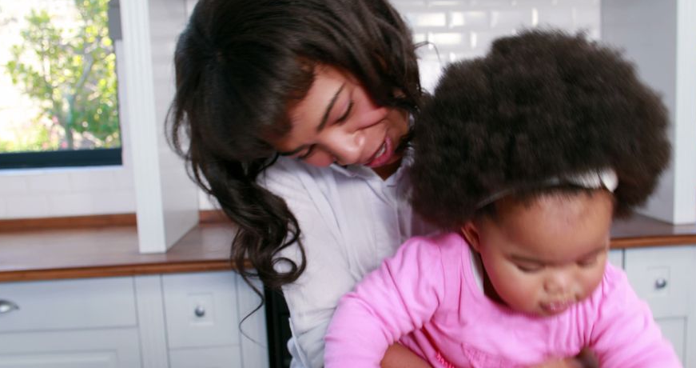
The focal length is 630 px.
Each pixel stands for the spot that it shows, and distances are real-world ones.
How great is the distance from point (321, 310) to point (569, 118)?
0.58 m

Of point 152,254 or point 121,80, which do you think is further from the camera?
point 121,80

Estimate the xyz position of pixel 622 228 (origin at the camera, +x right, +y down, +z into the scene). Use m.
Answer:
(0.83, 0.14, 1.90)

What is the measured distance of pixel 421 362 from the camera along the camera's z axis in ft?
3.30

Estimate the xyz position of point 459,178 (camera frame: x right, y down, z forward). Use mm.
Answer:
(146, -7, 819)

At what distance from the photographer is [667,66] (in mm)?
1895

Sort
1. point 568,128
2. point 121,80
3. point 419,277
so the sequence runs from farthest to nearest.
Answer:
point 121,80 → point 419,277 → point 568,128

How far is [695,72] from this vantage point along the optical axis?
1849 mm

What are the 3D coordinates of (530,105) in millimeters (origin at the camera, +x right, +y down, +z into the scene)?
(220, -95, 754)

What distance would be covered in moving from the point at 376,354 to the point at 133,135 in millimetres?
1178

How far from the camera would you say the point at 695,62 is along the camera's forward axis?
6.07 feet

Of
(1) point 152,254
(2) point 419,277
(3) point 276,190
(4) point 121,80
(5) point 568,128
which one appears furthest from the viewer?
(4) point 121,80

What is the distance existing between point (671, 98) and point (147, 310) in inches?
65.5

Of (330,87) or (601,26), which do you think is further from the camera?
(601,26)

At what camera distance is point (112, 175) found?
2.44 metres

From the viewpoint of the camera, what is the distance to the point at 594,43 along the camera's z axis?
2.73 ft

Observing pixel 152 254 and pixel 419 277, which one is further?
pixel 152 254

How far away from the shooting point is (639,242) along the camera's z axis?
1.76 metres

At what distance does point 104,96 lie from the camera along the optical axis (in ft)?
8.15

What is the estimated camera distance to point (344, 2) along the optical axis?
3.26 ft

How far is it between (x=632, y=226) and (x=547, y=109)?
1.35 m

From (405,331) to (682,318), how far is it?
127 centimetres

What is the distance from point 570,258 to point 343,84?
421mm
